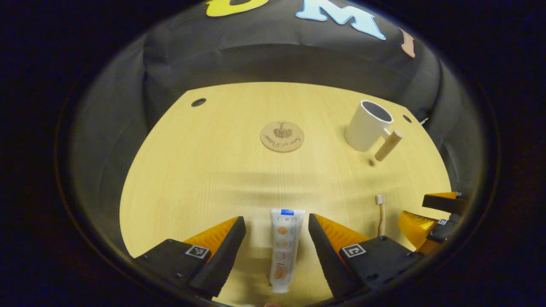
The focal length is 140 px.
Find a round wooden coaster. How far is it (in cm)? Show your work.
Position in the image: (281, 134)
Edges: (260, 136), (303, 136)
Apparent size = 303 - 260 = 43 px
Physical size ≈ 9.3 cm
Depth = focal length · physical size / apparent size = 140 · 9.3 / 43 = 30.3 cm
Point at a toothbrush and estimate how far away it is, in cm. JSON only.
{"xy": [380, 198], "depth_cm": 18.5}
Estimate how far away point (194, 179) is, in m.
0.217
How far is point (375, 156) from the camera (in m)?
0.225
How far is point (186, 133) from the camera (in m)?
0.294
